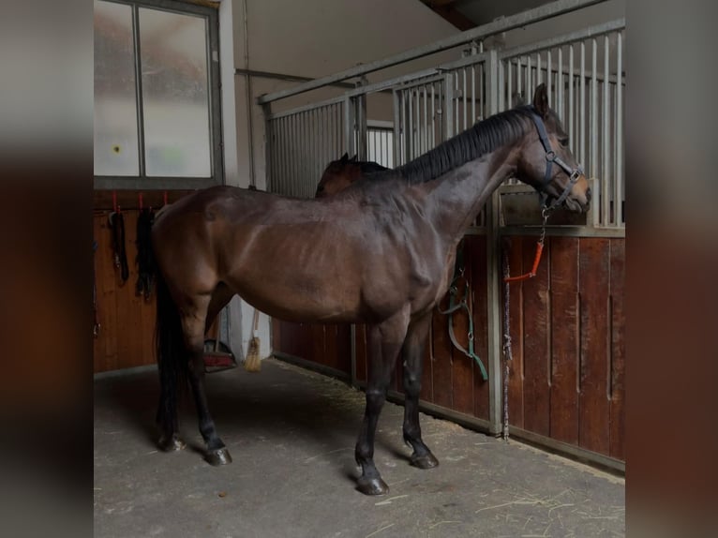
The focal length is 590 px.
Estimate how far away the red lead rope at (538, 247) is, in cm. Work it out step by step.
Edge pixels: (548, 210), (507, 283)
True span ≈ 35.9 cm
Span in the image = √((548 − 507)² + (283 − 210)²) = 84 px
Distance from the camera = focal length × true span / span in the image = 590 × 35.9 / 84 = 252.2 cm
